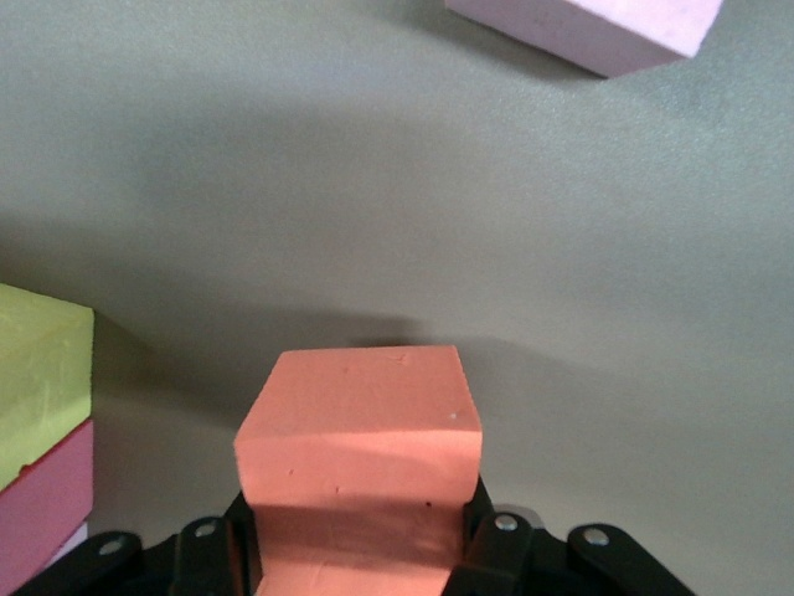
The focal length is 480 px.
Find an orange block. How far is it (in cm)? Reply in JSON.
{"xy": [360, 440], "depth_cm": 11.4}
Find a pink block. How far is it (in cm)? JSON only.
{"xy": [47, 502], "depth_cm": 21.6}
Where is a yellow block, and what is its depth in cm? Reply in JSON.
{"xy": [45, 332], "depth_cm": 18.5}
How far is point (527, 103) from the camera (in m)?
0.170
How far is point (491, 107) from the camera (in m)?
0.171
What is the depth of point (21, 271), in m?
0.206
